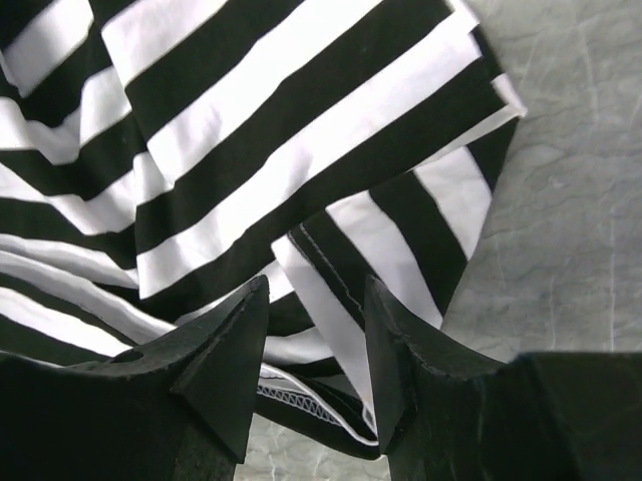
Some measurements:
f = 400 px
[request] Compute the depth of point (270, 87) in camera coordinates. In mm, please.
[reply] about 159 mm
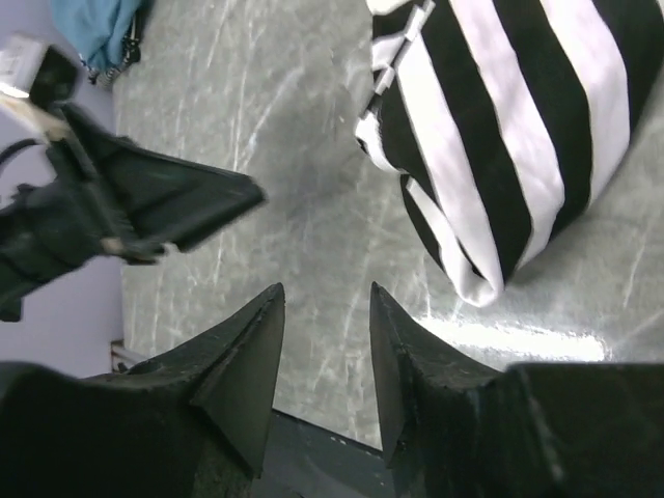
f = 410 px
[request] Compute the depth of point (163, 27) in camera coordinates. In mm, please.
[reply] about 537 mm
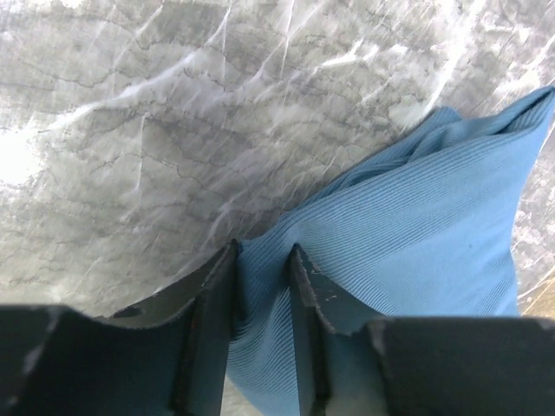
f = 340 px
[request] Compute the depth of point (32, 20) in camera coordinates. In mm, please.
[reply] about 95 mm
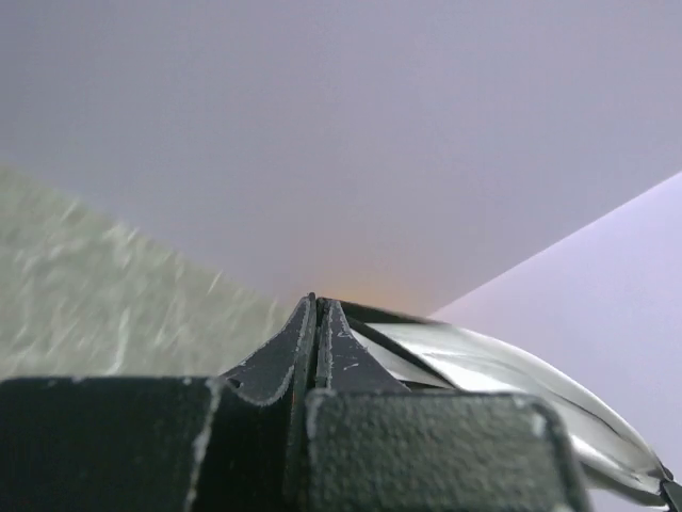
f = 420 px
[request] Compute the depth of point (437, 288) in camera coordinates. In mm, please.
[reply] about 1010 mm
